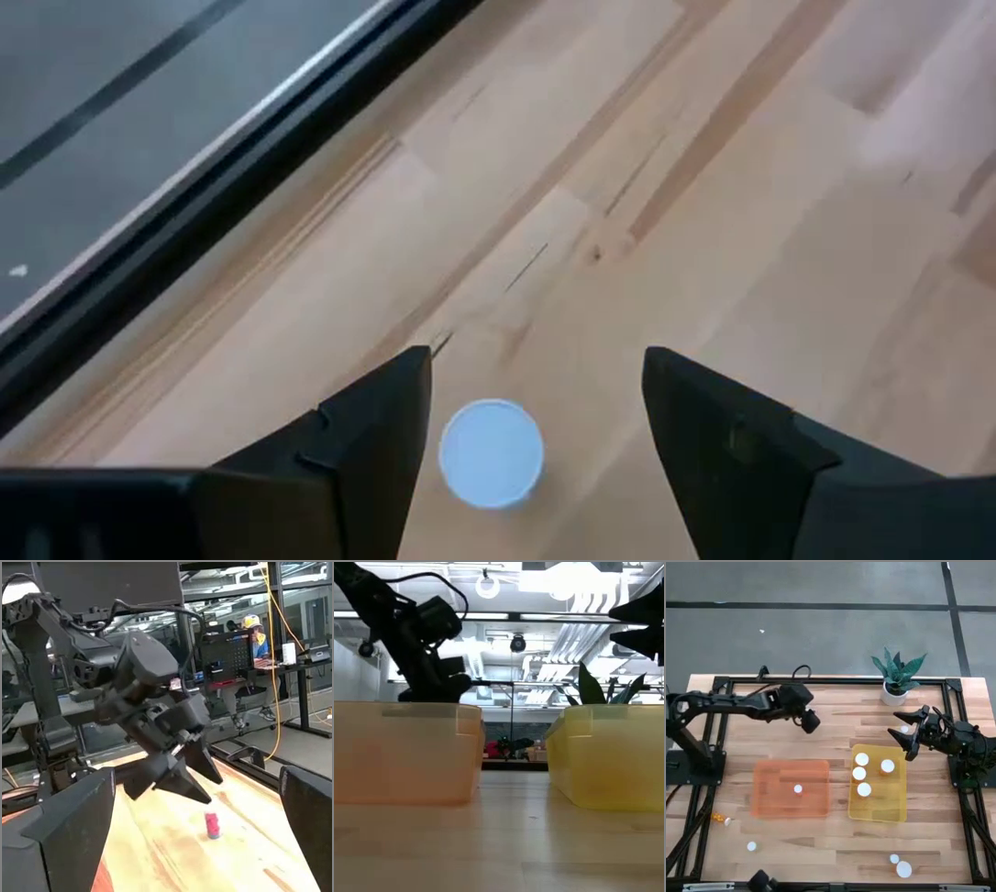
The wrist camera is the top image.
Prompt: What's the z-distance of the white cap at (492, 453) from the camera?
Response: 12.5cm

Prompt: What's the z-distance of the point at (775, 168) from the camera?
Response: 21.3cm

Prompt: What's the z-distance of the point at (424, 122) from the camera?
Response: 23.4cm

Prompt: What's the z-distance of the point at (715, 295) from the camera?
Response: 19.7cm

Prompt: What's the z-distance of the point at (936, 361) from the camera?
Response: 18.2cm

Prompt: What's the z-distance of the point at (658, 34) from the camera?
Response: 24.1cm

